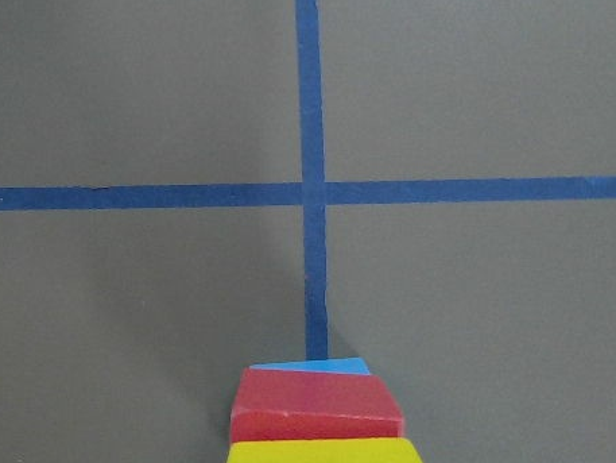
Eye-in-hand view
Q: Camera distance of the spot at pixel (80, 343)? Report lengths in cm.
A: 27.4 cm.
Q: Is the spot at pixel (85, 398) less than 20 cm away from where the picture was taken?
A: No.
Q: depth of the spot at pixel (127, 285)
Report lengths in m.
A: 0.274 m.
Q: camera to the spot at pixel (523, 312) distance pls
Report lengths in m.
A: 0.283 m.
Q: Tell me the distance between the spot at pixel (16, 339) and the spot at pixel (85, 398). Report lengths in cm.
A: 4.0 cm.
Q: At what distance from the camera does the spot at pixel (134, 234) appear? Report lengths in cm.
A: 27.3 cm.
